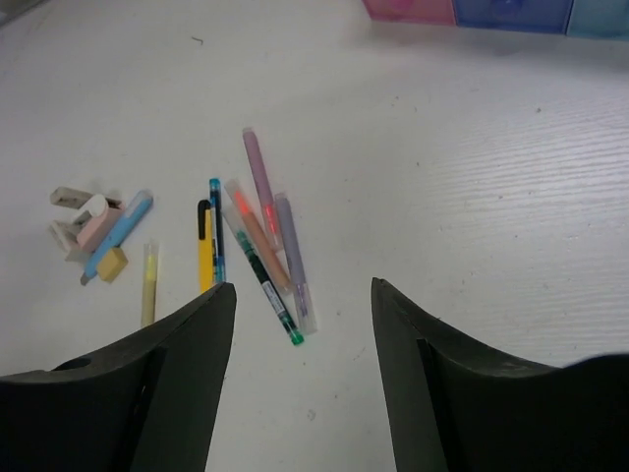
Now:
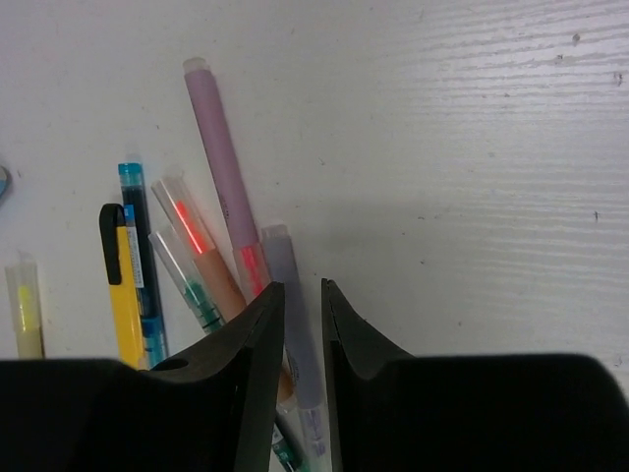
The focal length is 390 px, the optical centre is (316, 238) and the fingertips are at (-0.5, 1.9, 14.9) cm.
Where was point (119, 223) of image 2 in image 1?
[207, 208]
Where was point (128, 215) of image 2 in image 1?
[212, 202]
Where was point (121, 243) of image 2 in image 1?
[207, 217]
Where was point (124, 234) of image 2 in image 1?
[208, 213]
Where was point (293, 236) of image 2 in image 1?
[290, 199]
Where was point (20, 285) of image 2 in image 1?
[150, 254]
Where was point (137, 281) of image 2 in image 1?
[213, 235]
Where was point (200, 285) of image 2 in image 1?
[244, 231]
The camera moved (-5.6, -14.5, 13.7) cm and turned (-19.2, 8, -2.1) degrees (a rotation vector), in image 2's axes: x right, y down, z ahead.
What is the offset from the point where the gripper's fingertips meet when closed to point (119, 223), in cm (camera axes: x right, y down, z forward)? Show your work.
Same point in image 1: (207, 208)
Lens distortion: small
Without the rotation = (207, 208) rotated by (19.2, -8, 2.1) degrees = (136, 56)
Parallax in y = 56 - 223 = -167 px
Pixels from centre = 56 - 238 = -182 px
Depth = (focal length * move down - pixels from centre * move ahead) / parallax = (390 * (-14.5) - (-182) * 13.7) / (-167) = (-5655 - (-2493.4)) / (-167) = -3161.6 / (-167) = 18.9 cm
Right of the camera = (x - centre x) * depth / focal length = (119 - 316) * 18.9 / 390 = -9.5 cm
Down from the camera = (y - centre y) * depth / focal length = (223 - 238) * 18.9 / 390 = -0.7 cm
From the fingertips = (right, down, depth) - fingertips = (-9.5, -0.7, 18.9) - (-0.5, 1.9, 14.9) = (-9.0, -2.6, 4.0) cm
Is that point where the fingertips would close? no
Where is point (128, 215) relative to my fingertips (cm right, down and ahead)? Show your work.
Same point in image 1: (212, 202)
Lens distortion: small
Without the rotation = (212, 202) rotated by (19.2, -8, 2.1) degrees = (141, 49)
Parallax in y = 49 - 215 = -166 px
Pixels from centre = 49 - 238 = -189 px
Depth = (focal length * move down - pixels from centre * move ahead) / parallax = (390 * (-14.5) - (-189) * 13.7) / (-166) = (-5655 - (-2589.3)) / (-166) = -3065.7 / (-166) = 18.5 cm
Right of the camera = (x - centre x) * depth / focal length = (128 - 316) * 18.5 / 390 = -8.9 cm
Down from the camera = (y - centre y) * depth / focal length = (215 - 238) * 18.5 / 390 = -1.1 cm
From the fingertips = (right, down, depth) - fingertips = (-8.9, -1.1, 18.5) - (-0.5, 1.9, 14.9) = (-8.4, -3.0, 3.6) cm
Is that point where the fingertips would close? no
